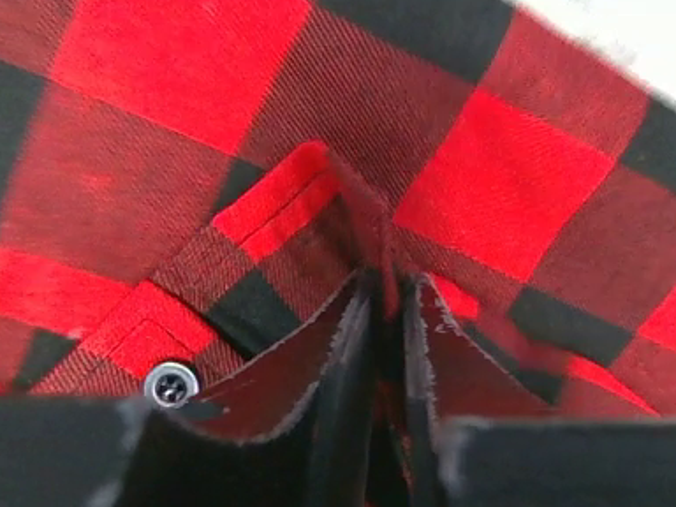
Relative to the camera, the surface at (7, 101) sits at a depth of 14.6 centimetres.
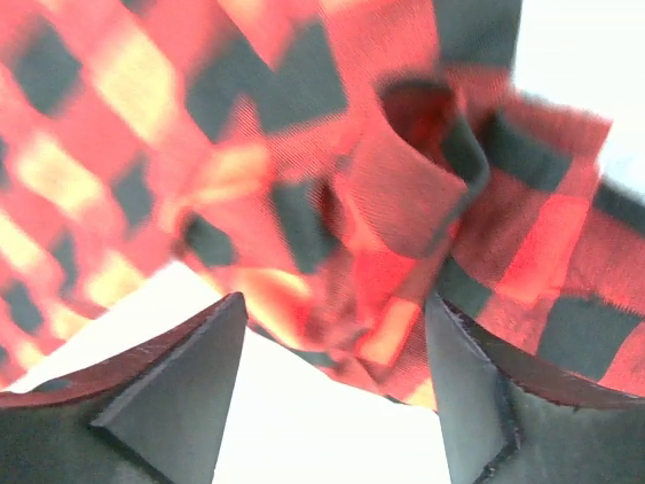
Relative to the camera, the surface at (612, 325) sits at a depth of 17.6 centimetres.
